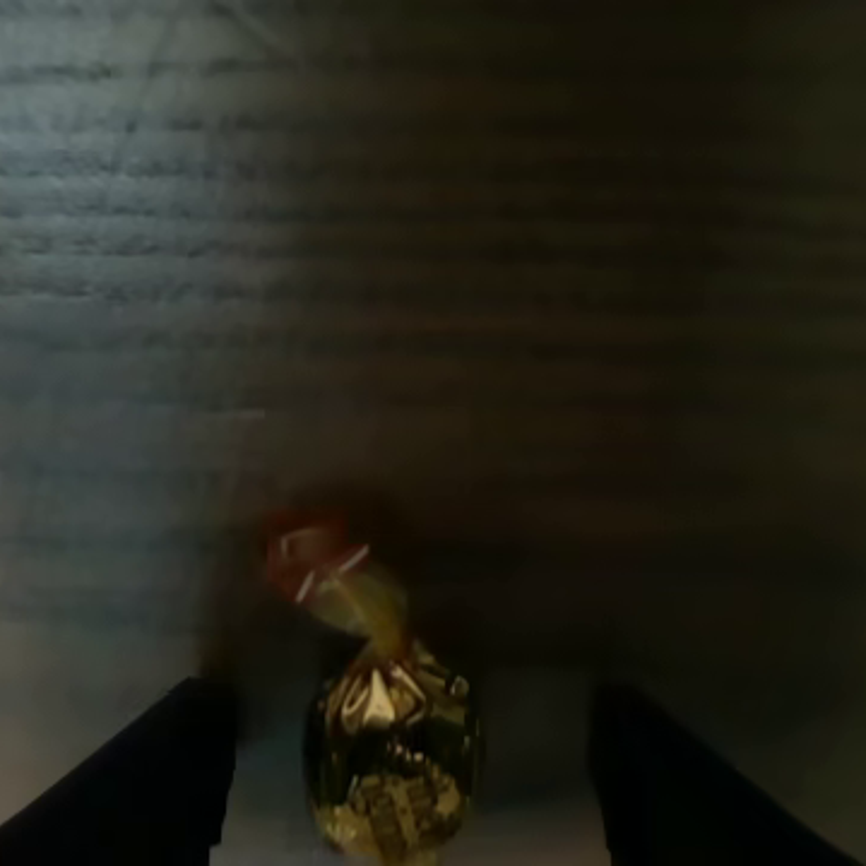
the gold-wrapped candy at (x=393, y=737) L-R distance from jaws: 0.003 m to the left
